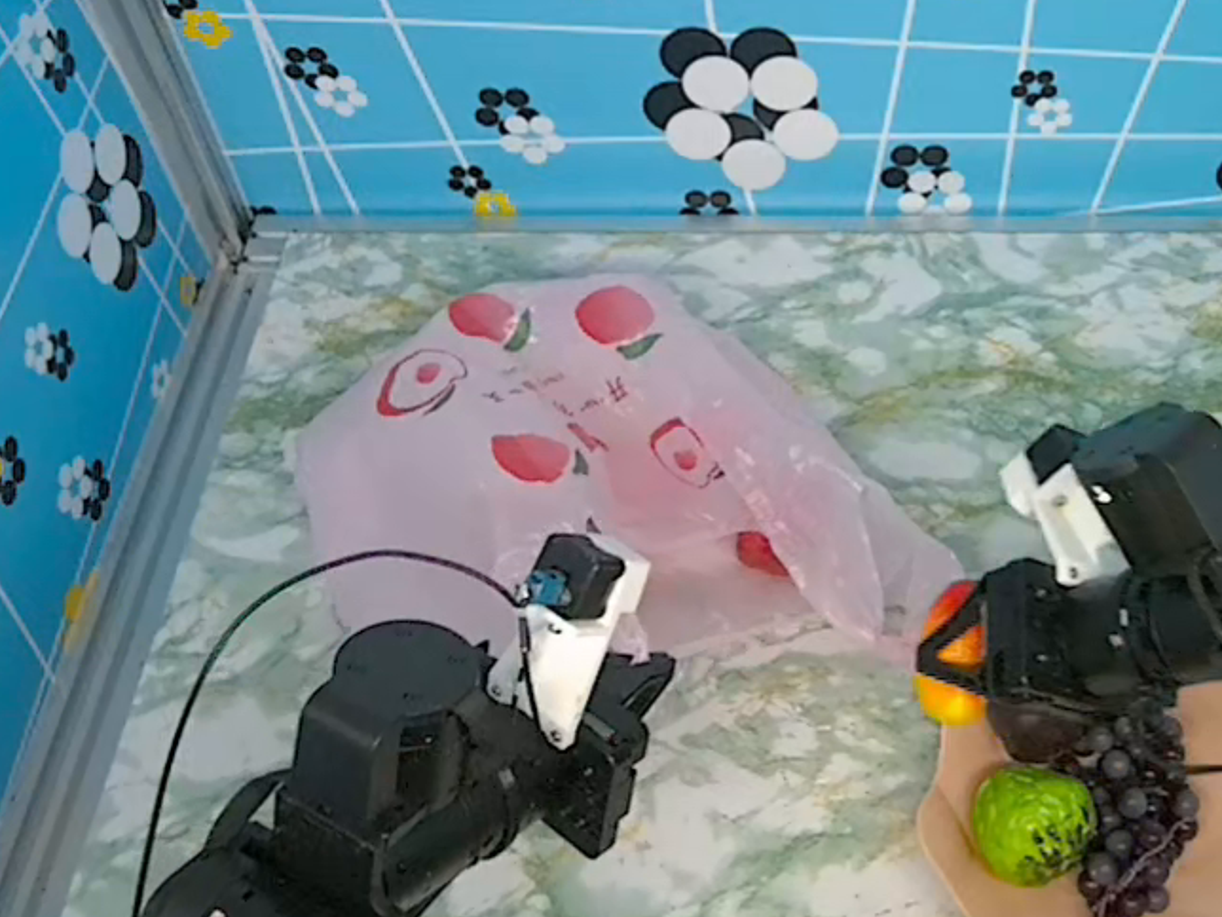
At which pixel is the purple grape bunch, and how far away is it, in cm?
(1139, 849), 83.0 cm
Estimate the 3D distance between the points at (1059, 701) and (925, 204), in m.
0.66
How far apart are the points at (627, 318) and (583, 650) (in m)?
0.37
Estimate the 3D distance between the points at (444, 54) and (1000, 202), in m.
0.50
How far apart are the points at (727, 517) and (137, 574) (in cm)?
46.1
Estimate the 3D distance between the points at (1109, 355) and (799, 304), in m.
0.26
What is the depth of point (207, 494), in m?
1.06
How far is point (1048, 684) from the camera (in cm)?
67.1
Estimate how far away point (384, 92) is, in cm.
116.4
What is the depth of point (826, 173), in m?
1.24
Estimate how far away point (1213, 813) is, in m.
0.88
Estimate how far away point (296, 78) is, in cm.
115.3
